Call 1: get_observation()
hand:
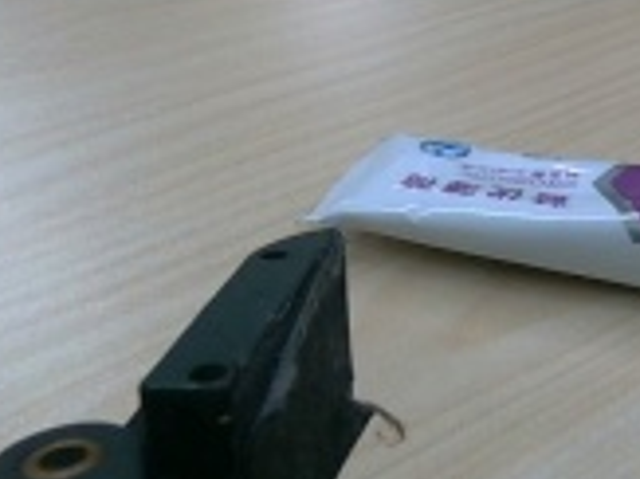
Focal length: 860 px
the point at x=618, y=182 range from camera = 7.1 inches.
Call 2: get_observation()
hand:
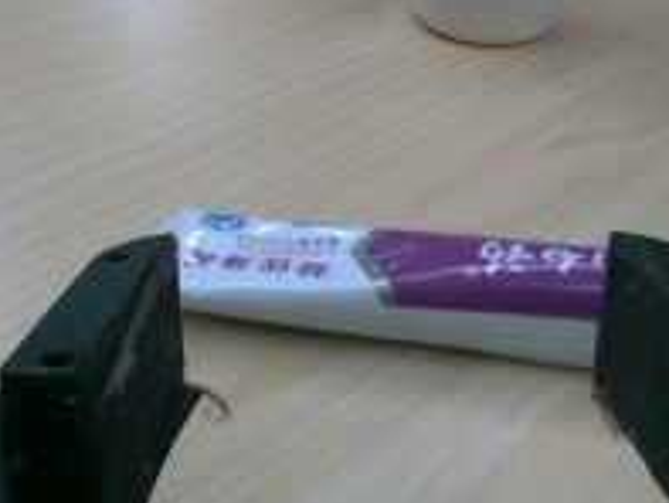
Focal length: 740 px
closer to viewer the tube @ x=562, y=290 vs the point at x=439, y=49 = The tube @ x=562, y=290.
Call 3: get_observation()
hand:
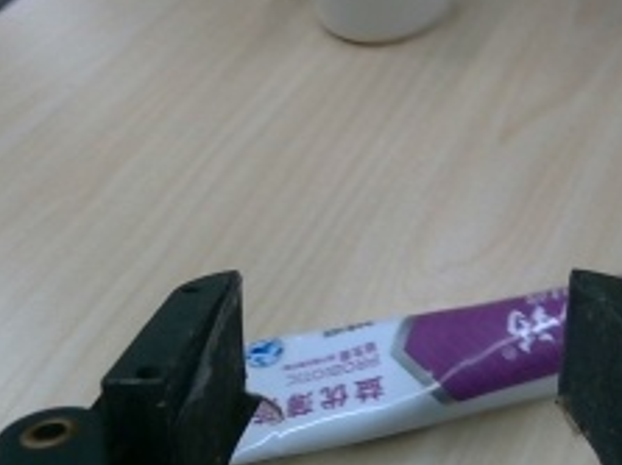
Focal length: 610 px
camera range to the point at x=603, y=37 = 10.5 inches.
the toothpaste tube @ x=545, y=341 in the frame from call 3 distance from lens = 6.1 inches.
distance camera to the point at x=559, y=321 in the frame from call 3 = 6.1 inches.
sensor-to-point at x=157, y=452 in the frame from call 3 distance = 2.8 inches.
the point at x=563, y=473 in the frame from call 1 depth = 5.8 inches.
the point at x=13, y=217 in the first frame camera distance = 8.8 inches.
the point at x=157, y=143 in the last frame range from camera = 11.3 inches.
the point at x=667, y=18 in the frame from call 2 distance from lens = 14.2 inches.
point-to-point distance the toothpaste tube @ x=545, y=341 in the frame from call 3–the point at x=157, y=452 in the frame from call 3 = 4.6 inches.
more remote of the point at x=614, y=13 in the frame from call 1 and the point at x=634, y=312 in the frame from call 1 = The point at x=614, y=13 in the frame from call 1.
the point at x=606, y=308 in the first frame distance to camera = 7.0 inches.
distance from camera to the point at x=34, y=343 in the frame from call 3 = 8.9 inches.
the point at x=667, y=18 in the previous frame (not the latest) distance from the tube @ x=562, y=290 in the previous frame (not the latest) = 9.9 inches.
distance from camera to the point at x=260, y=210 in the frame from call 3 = 9.6 inches.
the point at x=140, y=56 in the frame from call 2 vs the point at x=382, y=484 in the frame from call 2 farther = The point at x=140, y=56 in the frame from call 2.
